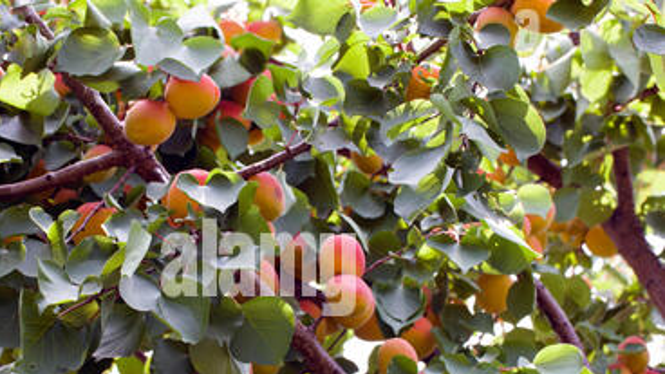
Question: How far away from the viewer does the red-blushed apricot @ (x=192, y=96) sit?
Answer: 105.4cm.

Question: How long is the red-blushed apricot @ (x=192, y=96) in reality?
Answer: 4.3cm.

